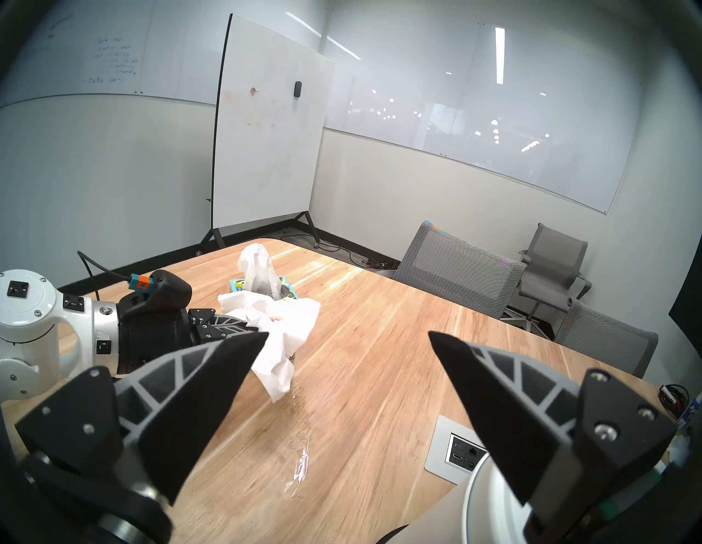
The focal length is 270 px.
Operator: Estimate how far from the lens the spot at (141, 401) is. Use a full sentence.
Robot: The distance between the lens and the spot at (141, 401) is 6 centimetres.
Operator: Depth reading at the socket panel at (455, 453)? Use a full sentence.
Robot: Relative to the camera, the socket panel at (455, 453) sits at a depth of 40 centimetres.
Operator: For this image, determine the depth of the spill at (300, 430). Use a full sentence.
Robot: From where the picture was taken, the spill at (300, 430) is about 39 centimetres away.
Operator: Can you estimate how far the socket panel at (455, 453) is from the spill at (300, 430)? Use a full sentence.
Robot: A straight line from the spill at (300, 430) to the socket panel at (455, 453) would be 26 centimetres long.
